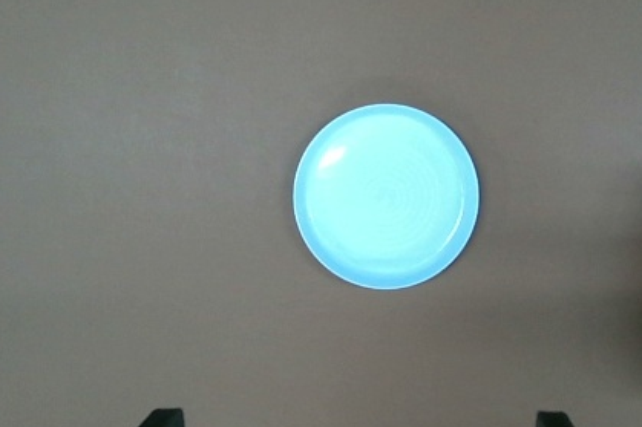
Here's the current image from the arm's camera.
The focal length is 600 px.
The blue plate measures 7.3 inches across.
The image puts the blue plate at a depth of 23.9 inches.
